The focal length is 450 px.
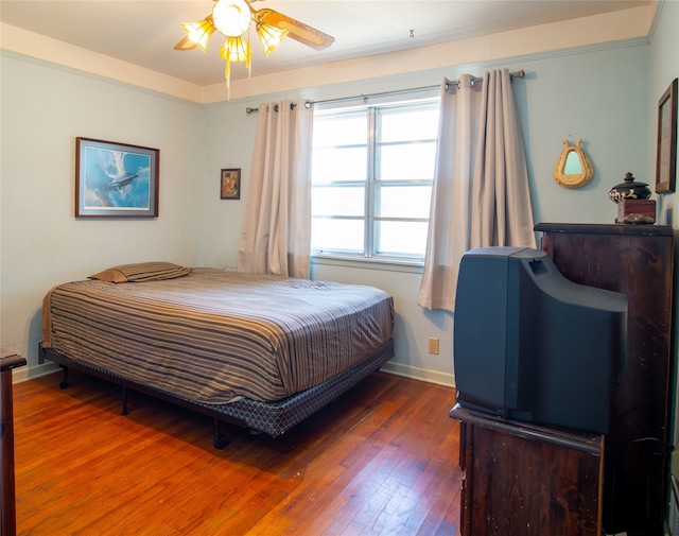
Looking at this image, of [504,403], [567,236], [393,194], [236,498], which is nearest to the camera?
[504,403]

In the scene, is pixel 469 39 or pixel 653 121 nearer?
pixel 653 121

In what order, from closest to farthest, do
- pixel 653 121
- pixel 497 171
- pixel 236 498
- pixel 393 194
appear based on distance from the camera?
pixel 236 498 < pixel 653 121 < pixel 497 171 < pixel 393 194

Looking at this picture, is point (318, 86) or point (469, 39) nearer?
point (469, 39)

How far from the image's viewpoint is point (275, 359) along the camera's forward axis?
213 cm

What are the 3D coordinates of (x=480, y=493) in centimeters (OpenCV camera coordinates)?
(41, 66, 131)

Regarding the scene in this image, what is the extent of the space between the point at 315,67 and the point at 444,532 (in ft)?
11.4

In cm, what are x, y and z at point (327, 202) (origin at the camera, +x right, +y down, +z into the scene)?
(-11, -58, 394)

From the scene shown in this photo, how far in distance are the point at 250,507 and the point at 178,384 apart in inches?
33.1

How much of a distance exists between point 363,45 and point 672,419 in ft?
9.64

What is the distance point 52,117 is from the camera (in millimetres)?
3371

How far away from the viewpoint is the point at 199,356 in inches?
93.2

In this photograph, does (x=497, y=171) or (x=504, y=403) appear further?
(x=497, y=171)

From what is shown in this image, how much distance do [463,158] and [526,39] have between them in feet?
2.77

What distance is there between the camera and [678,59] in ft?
5.83

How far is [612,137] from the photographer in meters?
2.75

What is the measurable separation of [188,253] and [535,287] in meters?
3.89

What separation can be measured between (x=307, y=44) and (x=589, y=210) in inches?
78.5

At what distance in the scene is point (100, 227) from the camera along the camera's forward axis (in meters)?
3.73

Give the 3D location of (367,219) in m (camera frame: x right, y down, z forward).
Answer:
(0.23, -0.40, 3.70)

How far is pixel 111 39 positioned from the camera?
3.33 m

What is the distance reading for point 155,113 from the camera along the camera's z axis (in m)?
4.10

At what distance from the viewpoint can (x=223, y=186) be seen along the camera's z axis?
4.42 metres
